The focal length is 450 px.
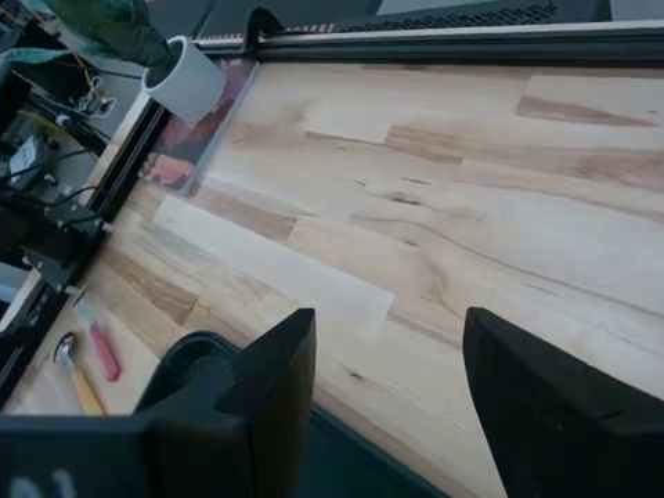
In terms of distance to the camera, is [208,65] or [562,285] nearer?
[562,285]

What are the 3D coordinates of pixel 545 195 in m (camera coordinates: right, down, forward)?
(0.159, -0.040, 0.328)

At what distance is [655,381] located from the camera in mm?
246

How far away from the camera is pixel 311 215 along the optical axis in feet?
1.519

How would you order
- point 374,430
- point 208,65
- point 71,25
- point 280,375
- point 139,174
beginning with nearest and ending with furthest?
1. point 280,375
2. point 374,430
3. point 71,25
4. point 208,65
5. point 139,174

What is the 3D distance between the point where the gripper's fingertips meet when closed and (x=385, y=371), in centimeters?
25.1

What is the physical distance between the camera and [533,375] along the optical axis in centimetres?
7.0

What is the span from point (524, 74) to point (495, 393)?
0.373 meters

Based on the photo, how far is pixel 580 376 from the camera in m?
0.068

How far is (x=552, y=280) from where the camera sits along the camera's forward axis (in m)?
0.301

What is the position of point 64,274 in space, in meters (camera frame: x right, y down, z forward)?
(-0.395, 0.038, 0.675)

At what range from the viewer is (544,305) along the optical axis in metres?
0.298

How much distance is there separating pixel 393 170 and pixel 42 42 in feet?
13.090

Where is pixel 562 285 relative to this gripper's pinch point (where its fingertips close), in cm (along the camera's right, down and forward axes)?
(14.1, 0.5, 18.8)

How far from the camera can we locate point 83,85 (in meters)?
3.637

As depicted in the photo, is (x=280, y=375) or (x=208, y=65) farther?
(x=208, y=65)

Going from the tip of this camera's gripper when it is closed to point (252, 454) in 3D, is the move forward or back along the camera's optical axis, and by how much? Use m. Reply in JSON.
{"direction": "back", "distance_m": 0.049}

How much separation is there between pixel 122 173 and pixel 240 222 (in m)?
0.300

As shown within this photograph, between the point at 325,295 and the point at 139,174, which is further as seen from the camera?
the point at 139,174

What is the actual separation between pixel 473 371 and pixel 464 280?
25.4 cm

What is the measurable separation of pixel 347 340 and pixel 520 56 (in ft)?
0.940

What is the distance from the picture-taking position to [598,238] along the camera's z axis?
295 millimetres

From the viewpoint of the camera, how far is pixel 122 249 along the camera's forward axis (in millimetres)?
657

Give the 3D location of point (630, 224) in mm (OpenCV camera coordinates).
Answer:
(196, -16, 286)

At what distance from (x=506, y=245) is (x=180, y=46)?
1.758ft

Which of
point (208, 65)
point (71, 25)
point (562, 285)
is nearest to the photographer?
point (562, 285)

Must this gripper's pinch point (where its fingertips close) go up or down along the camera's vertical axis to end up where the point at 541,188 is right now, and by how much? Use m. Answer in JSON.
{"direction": "up", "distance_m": 0.065}
